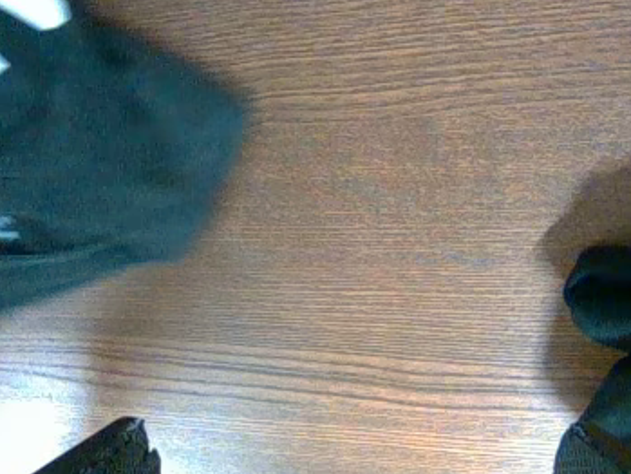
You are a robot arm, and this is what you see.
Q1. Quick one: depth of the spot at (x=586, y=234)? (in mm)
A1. Its depth is about 297mm.

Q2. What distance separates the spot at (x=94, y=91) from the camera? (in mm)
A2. Close to 358mm.

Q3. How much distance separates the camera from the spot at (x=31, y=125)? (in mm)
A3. It's roughly 365mm from the lens.

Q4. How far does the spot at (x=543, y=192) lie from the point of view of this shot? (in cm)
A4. The camera is 30cm from the spot at (x=543, y=192).

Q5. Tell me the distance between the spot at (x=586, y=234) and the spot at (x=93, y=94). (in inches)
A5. Around 12in, point to point.

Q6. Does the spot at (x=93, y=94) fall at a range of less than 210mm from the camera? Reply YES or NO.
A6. NO

